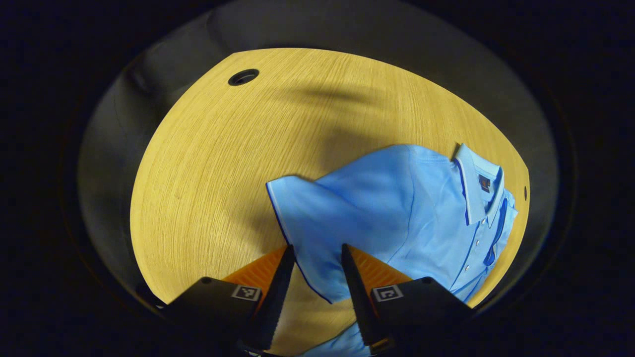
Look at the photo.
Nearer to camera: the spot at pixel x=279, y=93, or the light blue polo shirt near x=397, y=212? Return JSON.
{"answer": "light blue polo shirt near x=397, y=212"}
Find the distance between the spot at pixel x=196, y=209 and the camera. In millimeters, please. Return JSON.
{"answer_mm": 147}
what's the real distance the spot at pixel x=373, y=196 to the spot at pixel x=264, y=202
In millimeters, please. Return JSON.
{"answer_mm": 106}
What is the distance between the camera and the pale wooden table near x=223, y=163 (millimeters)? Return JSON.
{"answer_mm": 158}
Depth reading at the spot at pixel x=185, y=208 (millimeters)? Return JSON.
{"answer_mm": 147}
